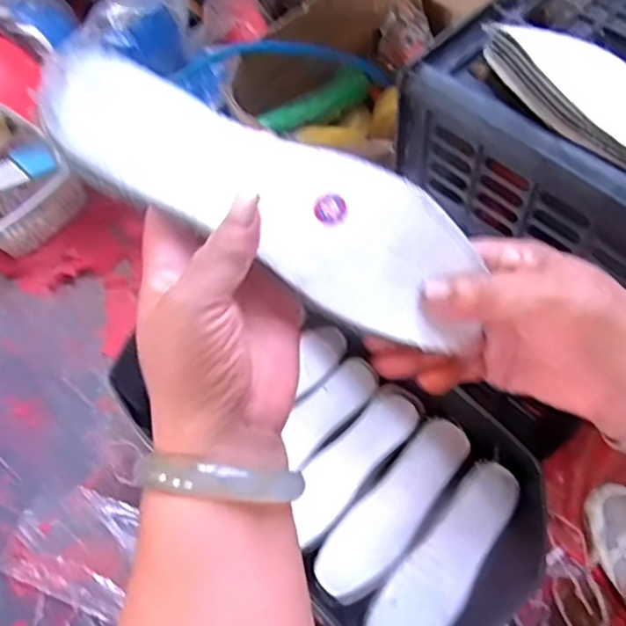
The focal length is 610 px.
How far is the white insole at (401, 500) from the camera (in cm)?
68.4
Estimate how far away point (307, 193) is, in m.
0.272
